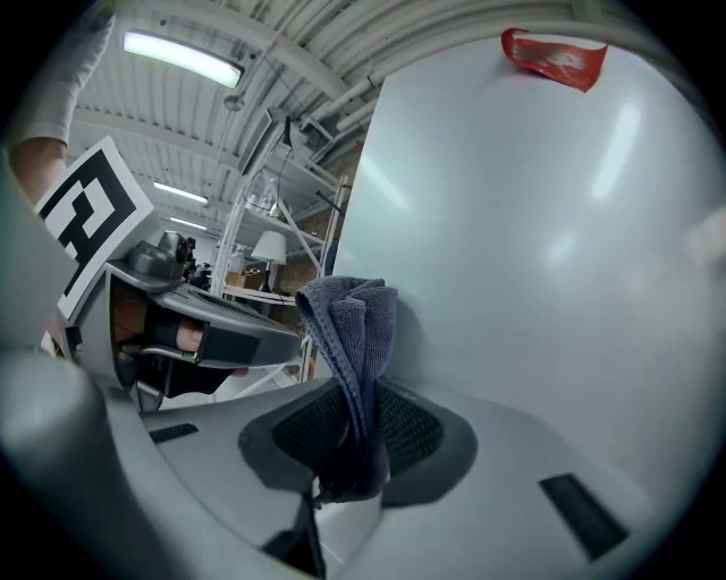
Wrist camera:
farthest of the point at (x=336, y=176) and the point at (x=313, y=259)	point at (x=336, y=176)
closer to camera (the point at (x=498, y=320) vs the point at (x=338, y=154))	point at (x=498, y=320)
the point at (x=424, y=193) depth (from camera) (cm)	12.4
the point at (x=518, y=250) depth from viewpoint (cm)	7.8
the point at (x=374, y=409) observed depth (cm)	9.5
